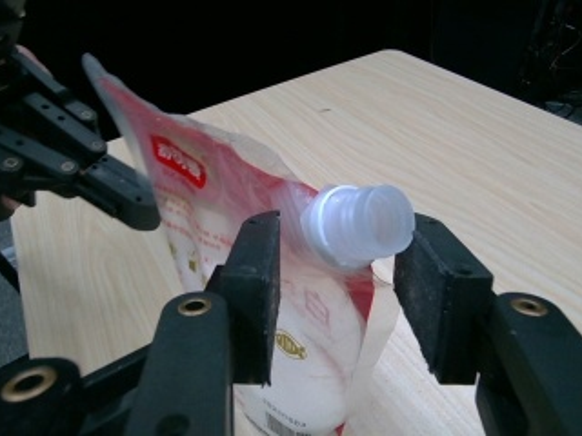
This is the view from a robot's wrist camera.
The surface at (402, 360) closer than 10 centimetres to the lens? Yes or no?
No

Estimate how far the surface at (464, 342) lies from the surface at (88, 315) in the physical scene. (Unit: cm)
Roughly 31.1 centimetres

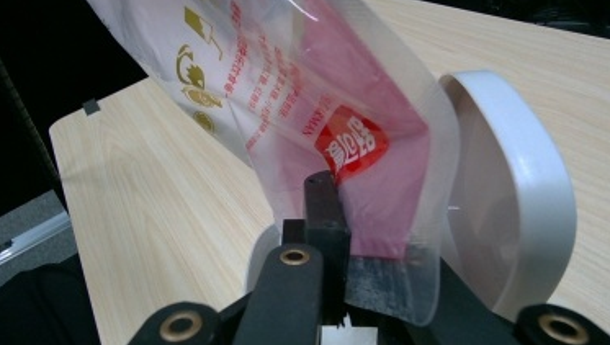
The surface at (92, 246) closer than 80 centimetres to the lens? Yes or no?
Yes

Estimate how far the surface at (324, 100) lies from the surface at (92, 246) in the physical scene. (Unit: cm)
Roughly 32.2 centimetres

